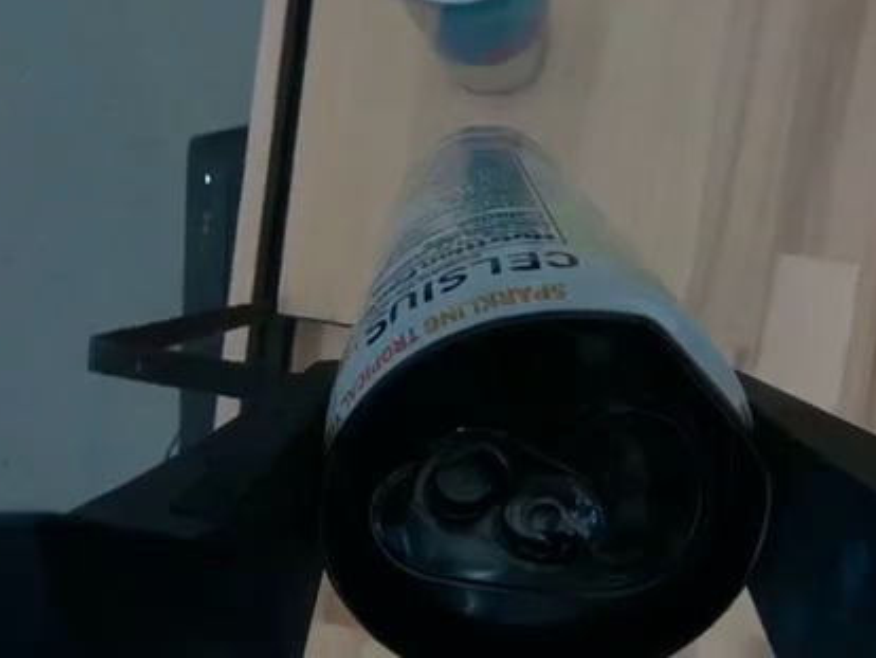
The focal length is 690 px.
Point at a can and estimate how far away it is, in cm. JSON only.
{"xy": [546, 491], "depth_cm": 8.3}
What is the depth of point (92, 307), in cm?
130.2
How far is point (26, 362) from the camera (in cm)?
132.1
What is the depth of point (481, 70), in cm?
26.4
